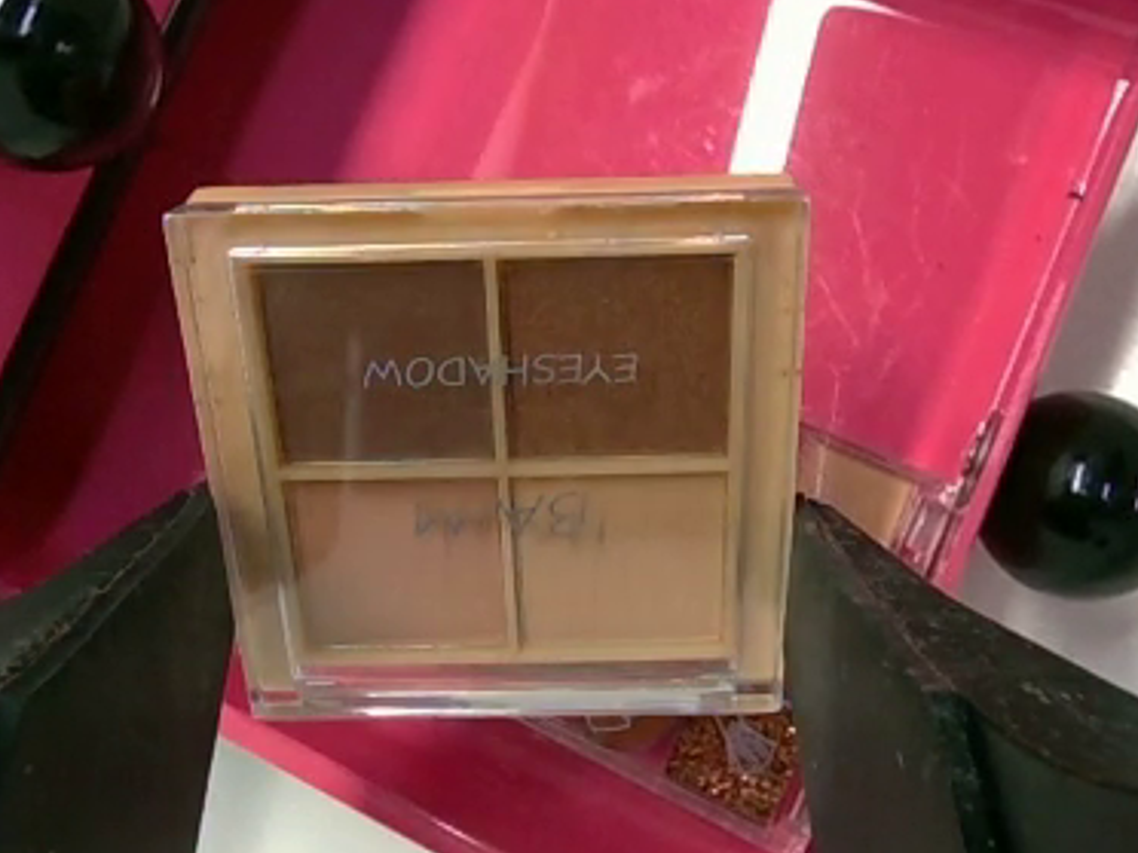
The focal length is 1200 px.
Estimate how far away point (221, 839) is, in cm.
29.8
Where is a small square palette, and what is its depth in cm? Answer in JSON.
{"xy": [494, 405], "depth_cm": 13.0}
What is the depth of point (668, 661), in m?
0.141
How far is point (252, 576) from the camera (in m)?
0.138
